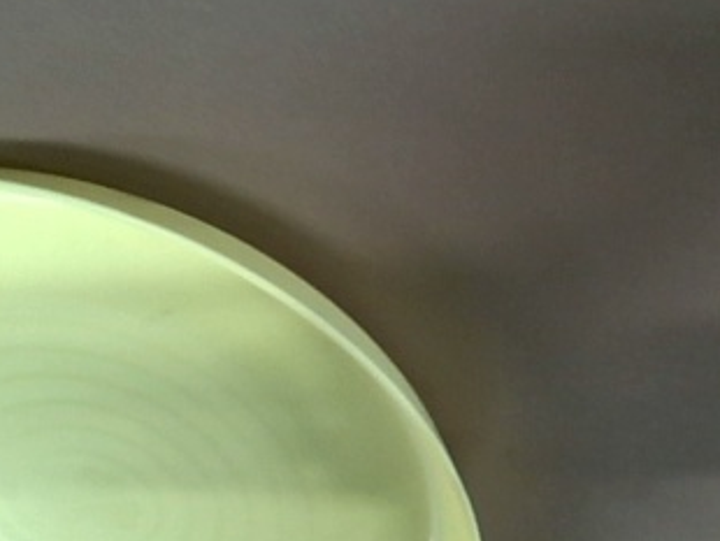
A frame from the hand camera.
What's the camera's distance to the point at (x=268, y=426) in m? No need to be exact. -> 0.20 metres, roughly.
Let me know the depth of the point at (x=693, y=138). Report lengths in m. No need to be exact. -> It's roughly 0.15 metres from the lens.
Find the depth of the point at (x=458, y=328). Report lengths in m. No need to be exact. -> 0.18 metres or so.
Which one's nearer, the point at (x=693, y=52) or the point at (x=124, y=388)? -> Closer: the point at (x=693, y=52)
What's the distance from my viewpoint to the point at (x=114, y=300) in m? No need to be exact. -> Looks like 0.19 metres.
Length of the straight line joining the point at (x=458, y=328) and the point at (x=124, y=388) in m? No need to be exact. -> About 0.07 metres apart.
Report the depth value at the point at (x=89, y=177). Report lengths in m. No need to be exact. -> Roughly 0.18 metres from the viewpoint.
What is the Euclidean distance between the point at (x=693, y=138) and the point at (x=89, y=177) in m? No need to be exact. -> That's roughly 0.11 metres.
